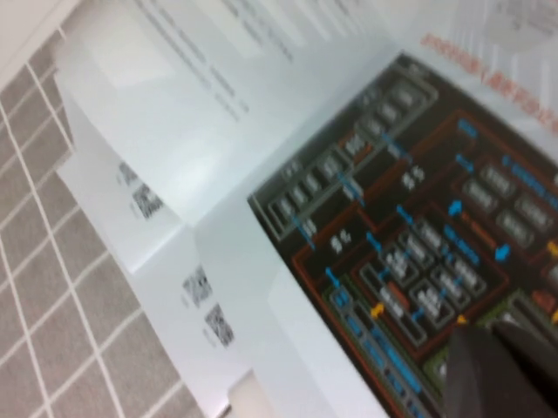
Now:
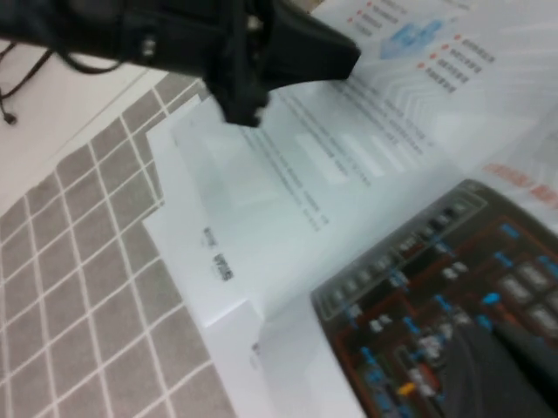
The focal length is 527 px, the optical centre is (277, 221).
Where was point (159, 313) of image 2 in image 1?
[82, 267]
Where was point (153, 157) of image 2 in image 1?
[62, 100]
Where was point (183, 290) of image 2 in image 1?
[105, 236]
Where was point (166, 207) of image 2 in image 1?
[79, 151]
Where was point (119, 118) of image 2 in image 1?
[25, 66]
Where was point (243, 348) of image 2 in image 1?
[175, 288]
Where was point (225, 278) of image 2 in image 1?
[148, 213]
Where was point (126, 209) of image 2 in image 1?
[40, 161]
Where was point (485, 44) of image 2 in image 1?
out of view
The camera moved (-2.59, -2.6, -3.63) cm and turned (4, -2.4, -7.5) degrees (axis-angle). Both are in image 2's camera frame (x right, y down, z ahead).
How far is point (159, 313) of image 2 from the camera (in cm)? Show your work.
Match in image 1: (82, 267)
Lens distortion: small
With the camera's turn undone = (82, 267) rotated by (-4, 2.4, 7.5) degrees = (99, 279)
Parallax in x = 99 - 159 = -60 px
Pixels from centre = 99 - 277 = -178 px
Depth = (focal length * move right - pixels from centre * move ahead) / parallax = (527 * (-2.59) - (-178) * (-3.63)) / (-60) = (-1364.93 - 646.14) / (-60) = -2011.07 / (-60) = 33.5 cm
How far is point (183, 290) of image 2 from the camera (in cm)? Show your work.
Match in image 1: (105, 236)
Lens distortion: small
With the camera's turn undone = (105, 236) rotated by (-4, 2.4, 7.5) degrees = (126, 251)
Parallax in x = 126 - 183 = -57 px
Pixels from centre = 126 - 277 = -151 px
Depth = (focal length * move right - pixels from centre * move ahead) / parallax = (527 * (-2.59) - (-151) * (-3.63)) / (-57) = (-1364.93 - 548.13) / (-57) = -1913.06 / (-57) = 33.6 cm
